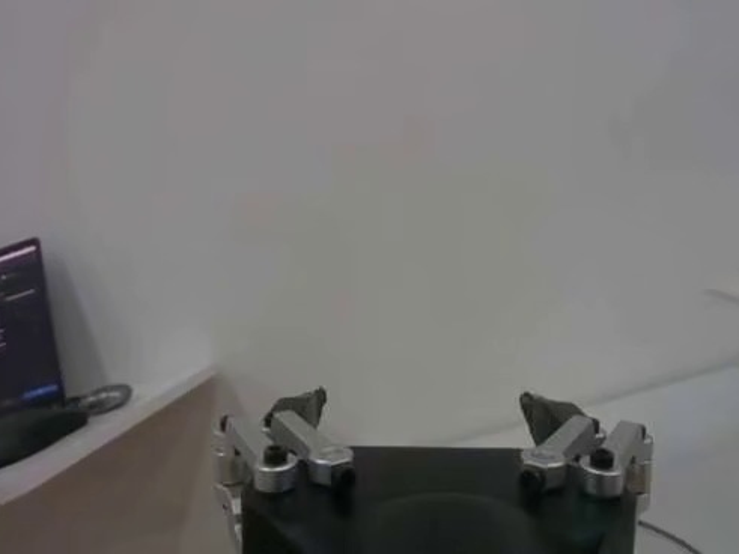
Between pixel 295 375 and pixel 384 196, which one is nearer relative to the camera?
pixel 384 196

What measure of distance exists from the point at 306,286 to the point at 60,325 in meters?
0.408

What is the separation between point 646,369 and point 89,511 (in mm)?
875

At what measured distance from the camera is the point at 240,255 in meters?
0.727

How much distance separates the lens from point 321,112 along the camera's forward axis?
675mm

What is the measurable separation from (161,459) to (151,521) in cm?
10.6

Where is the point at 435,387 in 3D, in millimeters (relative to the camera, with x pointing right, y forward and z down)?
(94, 691, 155)

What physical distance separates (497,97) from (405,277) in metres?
0.264

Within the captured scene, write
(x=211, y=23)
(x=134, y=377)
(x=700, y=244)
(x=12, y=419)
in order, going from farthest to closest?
(x=134, y=377) > (x=211, y=23) > (x=700, y=244) > (x=12, y=419)

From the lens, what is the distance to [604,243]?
0.619 meters

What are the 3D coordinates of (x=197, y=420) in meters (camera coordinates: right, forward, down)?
(-0.261, 0.774, 0.219)

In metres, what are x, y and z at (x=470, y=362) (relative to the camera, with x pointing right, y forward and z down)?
(0.140, 0.676, 0.117)

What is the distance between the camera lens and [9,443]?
0.491 m

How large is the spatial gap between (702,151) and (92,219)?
2.788 feet

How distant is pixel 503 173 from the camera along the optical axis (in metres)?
0.634

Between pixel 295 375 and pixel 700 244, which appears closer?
pixel 700 244

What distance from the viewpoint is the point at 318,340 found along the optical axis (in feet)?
2.358

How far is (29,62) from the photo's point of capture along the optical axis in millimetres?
759

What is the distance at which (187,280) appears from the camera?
0.750 meters

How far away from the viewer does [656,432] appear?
1.709ft

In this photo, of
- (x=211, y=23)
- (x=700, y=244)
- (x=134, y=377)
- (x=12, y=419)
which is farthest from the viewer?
(x=134, y=377)

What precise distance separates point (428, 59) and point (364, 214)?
217 mm

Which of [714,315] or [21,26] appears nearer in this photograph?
[714,315]
